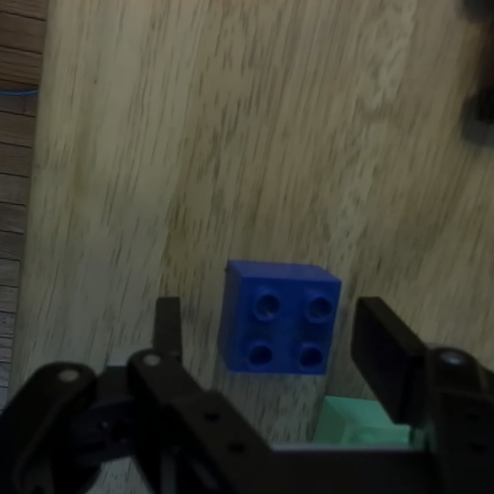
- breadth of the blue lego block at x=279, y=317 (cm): 3
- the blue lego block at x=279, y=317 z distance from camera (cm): 16
